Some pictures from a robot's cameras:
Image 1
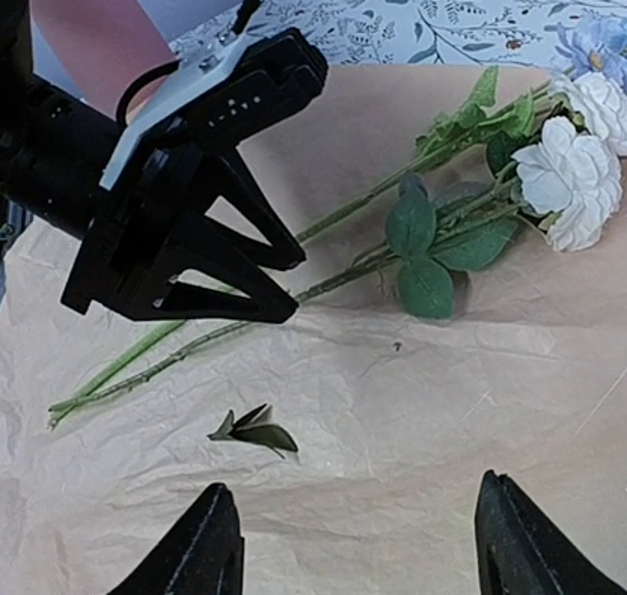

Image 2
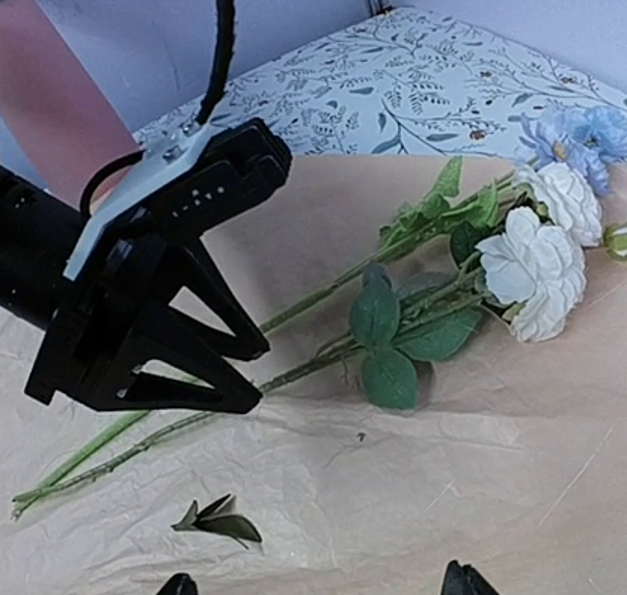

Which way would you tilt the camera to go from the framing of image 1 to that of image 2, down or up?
up
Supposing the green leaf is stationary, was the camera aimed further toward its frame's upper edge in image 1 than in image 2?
no
